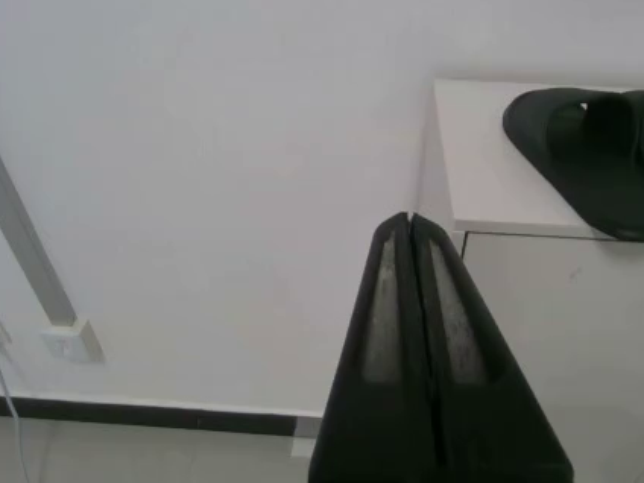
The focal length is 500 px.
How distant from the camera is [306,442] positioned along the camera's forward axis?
88.5cm

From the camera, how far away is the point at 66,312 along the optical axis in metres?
0.754

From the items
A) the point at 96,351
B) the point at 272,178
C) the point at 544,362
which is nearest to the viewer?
the point at 544,362

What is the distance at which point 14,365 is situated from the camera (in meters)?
0.865

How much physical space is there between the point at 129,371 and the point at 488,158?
0.713 metres

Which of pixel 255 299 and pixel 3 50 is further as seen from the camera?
pixel 255 299

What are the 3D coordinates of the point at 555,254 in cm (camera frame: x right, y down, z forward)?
(14.2, 0.8, 29.1)

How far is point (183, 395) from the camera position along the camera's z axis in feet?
2.866

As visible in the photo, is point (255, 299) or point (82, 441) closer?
point (255, 299)

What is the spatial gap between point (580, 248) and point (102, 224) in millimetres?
565

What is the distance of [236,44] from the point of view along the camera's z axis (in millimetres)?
500

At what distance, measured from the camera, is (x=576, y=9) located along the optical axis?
0.446 metres

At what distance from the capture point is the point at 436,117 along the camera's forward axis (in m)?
0.407

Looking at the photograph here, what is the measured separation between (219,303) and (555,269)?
51.6 cm

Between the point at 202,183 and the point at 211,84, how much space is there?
12.2cm

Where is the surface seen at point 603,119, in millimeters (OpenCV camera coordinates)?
(198, -87, 334)

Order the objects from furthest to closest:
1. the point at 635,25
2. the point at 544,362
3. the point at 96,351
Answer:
the point at 96,351 > the point at 635,25 > the point at 544,362

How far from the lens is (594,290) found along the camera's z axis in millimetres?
308

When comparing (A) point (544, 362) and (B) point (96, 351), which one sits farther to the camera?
(B) point (96, 351)

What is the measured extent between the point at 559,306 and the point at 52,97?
538 millimetres

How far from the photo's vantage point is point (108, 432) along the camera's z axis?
3.028ft

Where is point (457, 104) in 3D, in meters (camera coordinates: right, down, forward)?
(0.118, -0.120, 0.427)

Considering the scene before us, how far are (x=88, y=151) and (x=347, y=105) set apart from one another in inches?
11.75
